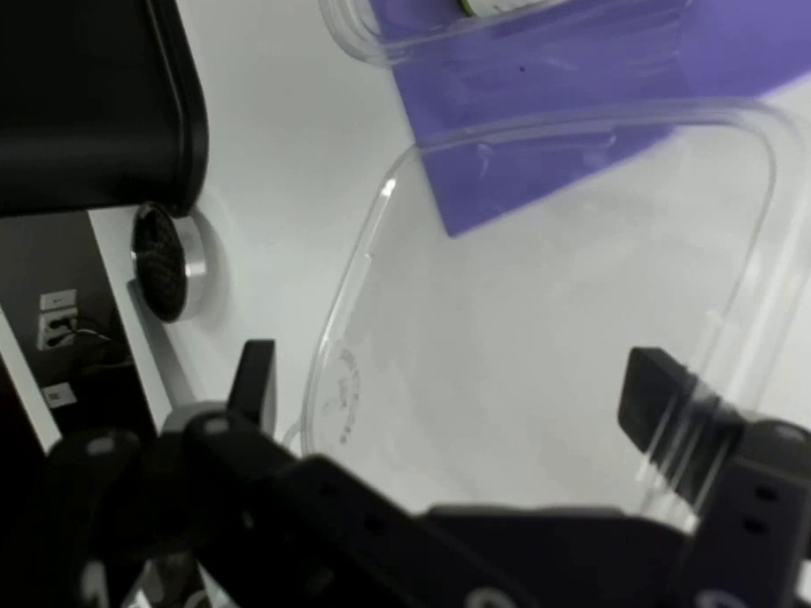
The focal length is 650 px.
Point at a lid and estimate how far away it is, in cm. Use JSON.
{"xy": [609, 230], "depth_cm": 24.9}
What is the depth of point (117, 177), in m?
0.446
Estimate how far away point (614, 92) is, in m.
0.236
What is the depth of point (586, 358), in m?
0.267
